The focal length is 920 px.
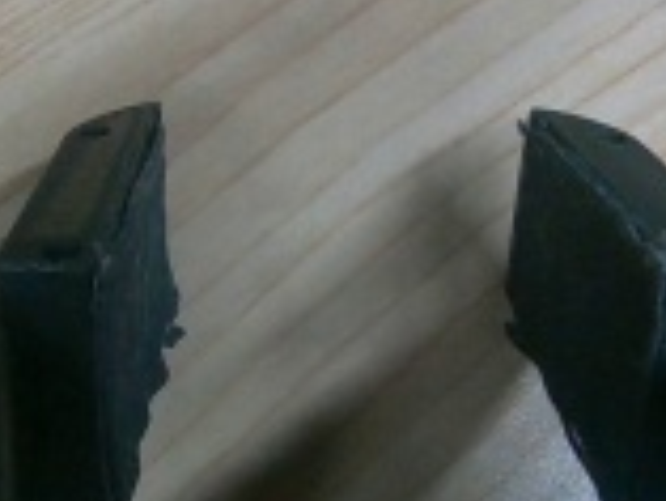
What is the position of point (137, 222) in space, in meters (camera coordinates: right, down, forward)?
(-0.018, -0.003, 0.081)

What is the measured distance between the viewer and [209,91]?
11.6 cm

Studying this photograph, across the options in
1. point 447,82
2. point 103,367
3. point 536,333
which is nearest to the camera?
point 103,367

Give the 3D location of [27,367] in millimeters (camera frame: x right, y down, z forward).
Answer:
(-24, 9, 71)

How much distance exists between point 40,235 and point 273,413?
0.140ft

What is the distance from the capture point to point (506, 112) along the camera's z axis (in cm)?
11.9

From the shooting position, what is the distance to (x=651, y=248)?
0.073 m

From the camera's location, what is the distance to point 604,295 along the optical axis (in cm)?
8.0

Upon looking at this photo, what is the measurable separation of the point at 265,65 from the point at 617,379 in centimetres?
6.1

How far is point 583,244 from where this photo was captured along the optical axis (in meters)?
0.083

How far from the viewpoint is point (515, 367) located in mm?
110

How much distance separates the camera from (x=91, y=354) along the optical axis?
70mm

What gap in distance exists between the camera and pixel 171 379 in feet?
0.350

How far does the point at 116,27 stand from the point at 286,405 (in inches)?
2.09

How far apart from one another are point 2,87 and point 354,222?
48 millimetres

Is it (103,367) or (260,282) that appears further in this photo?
(260,282)

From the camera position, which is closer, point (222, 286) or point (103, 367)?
point (103, 367)

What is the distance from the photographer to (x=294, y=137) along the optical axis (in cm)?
11.5

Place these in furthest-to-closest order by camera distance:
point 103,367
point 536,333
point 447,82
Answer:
point 447,82 → point 536,333 → point 103,367

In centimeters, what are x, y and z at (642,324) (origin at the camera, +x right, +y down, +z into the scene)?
(2.4, 0.6, 7.4)

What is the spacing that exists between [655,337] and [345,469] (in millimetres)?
44

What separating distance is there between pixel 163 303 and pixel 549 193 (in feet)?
0.142

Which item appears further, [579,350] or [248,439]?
[248,439]
